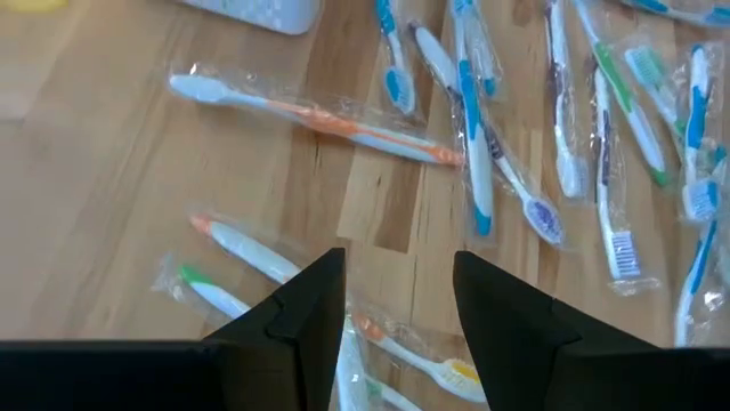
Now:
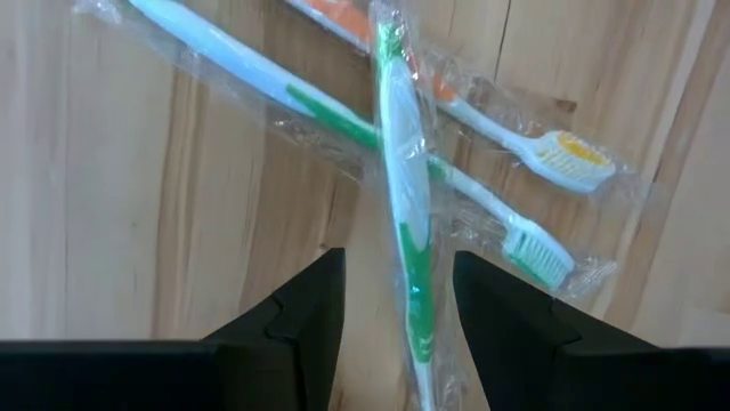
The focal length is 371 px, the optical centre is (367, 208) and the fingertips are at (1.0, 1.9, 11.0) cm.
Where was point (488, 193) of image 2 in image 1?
[412, 405]
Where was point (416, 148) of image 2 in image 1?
[358, 376]
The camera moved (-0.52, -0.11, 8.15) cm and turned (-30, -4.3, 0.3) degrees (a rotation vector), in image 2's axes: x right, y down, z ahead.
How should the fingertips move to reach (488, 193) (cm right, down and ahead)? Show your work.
In image 1: (412, 405)
Lens distortion: small
Without the rotation = (412, 405) rotated by (30, 4.3, -0.3) degrees = (435, 195)
Shift in x = 435 − 488 = -53 px
Pixels from centre = 435 − 367 = 68 px
Depth = (focal length × move right − pixels from centre × move ahead) / shift = (371 × (-0.52) − 68 × 8.15) / (-53) = (-192.92 − 554.2) / (-53) = -747.12 / (-53) = 14.1 cm
Right of the camera = (x − centre x) × depth / focal length = (488 − 367) × 14.1 / 371 = 4.6 cm
Down from the camera = (y − centre y) × depth / focal length = (193 − 208) × 14.1 / 371 = -0.6 cm
Offset = (right, down, depth) − fingertips = (4.6, -0.6, 14.1) − (1.0, 1.9, 11.0) = (3.6, -2.5, 3.1) cm
Would the fingertips close on that exact spot? no
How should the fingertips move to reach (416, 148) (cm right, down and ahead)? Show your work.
In image 1: (358, 376)
Lens distortion: small
Without the rotation = (358, 376) rotated by (30, 4.3, -0.3) degrees = (386, 171)
Shift in x = 386 − 416 = -30 px
Pixels from centre = 386 − 367 = 19 px
Depth = (focal length × move right − pixels from centre × move ahead) / shift = (371 × (-0.52) − 19 × 8.15) / (-30) = (-192.92 − 154.85) / (-30) = -347.77 / (-30) = 11.6 cm
Right of the camera = (x − centre x) × depth / focal length = (416 − 367) × 11.6 / 371 = 1.5 cm
Down from the camera = (y − centre y) × depth / focal length = (148 − 208) × 11.6 / 371 = -1.9 cm
Offset = (right, down, depth) − fingertips = (1.5, -1.9, 11.6) − (1.0, 1.9, 11.0) = (0.5, -3.8, 0.6) cm
Would the fingertips close on that exact spot? no
